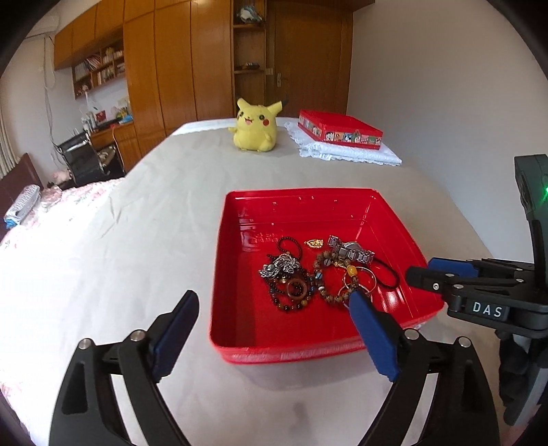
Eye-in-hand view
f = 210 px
**Give me the range from the camera to the silver watch @ (351, 252). Measure in centimetres. Just the number.**
28.7

**Can you tell how far the silver cluster pendant @ (281, 266) is from the camera? Measure in centimetres. Just the number.**
27.1

**Calculate the distance from the point at (300, 274) to the yellow plush toy @ (255, 125). Measure in centimetres. Just the number.**
42.6

**If I'm looking through this camera, how far away is the red tin box @ (339, 132)? Measure in centimetres. Just the number.**
56.9

**Which of the folded white cloth @ (349, 154) and the red tray @ (308, 350) is at the greater distance from the camera?**
folded white cloth

